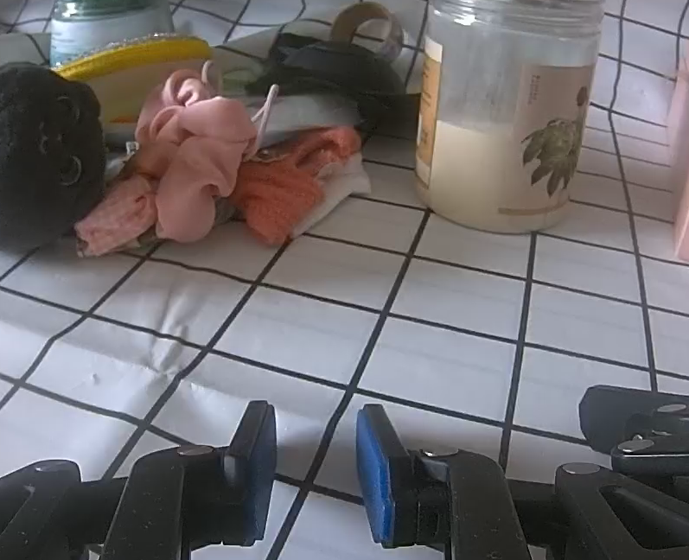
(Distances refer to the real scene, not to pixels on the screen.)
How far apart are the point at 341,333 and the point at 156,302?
6.6 centimetres

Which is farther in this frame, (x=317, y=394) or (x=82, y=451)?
(x=317, y=394)

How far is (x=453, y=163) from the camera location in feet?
0.860

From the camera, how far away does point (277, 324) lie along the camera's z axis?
0.214 metres

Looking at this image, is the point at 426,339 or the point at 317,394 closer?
the point at 317,394

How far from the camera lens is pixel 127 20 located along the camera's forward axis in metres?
0.338

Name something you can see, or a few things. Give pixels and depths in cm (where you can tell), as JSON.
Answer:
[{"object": "pink scrunchie", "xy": [194, 149], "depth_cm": 23.1}, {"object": "green-lidded jar", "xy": [108, 13], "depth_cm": 33.5}, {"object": "black plush", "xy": [15, 155], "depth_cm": 18.9}, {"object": "tape roll", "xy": [370, 24], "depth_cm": 40.8}, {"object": "clear jar", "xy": [511, 97]}, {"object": "checked cloth", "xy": [157, 338], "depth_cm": 20.3}]

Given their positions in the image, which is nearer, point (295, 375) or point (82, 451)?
point (82, 451)

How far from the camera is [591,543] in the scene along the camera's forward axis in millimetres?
74

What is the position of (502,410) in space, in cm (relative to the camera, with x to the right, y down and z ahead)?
(4.7, 3.9, 18.5)

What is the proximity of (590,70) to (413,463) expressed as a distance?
19.4 cm

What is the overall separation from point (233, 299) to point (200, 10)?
0.313m

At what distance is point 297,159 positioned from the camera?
0.883 feet

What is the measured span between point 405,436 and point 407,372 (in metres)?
0.027

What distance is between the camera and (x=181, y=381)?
0.186 m

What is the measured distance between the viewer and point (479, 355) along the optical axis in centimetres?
20.6

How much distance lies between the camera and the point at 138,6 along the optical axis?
1.121 feet

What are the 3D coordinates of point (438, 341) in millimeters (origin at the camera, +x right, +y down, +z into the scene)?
(31, 20, 210)
